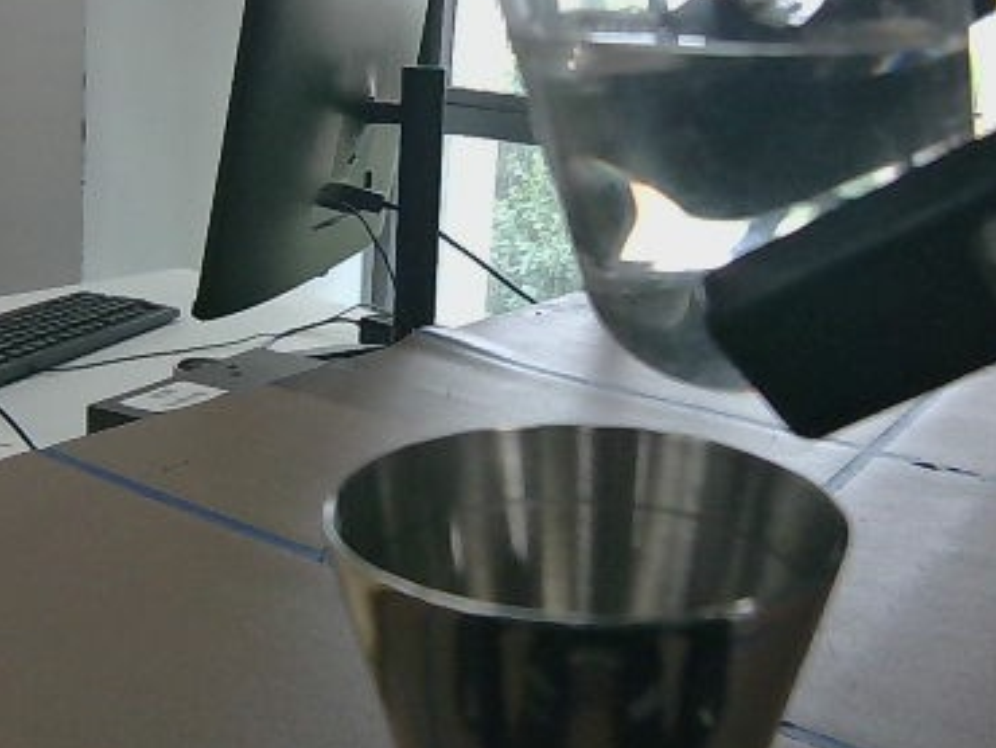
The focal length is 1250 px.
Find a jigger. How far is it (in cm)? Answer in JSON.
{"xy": [615, 649], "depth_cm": 9.6}
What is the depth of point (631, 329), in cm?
13.5
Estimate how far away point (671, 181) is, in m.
0.122
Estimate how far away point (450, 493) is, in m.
0.140
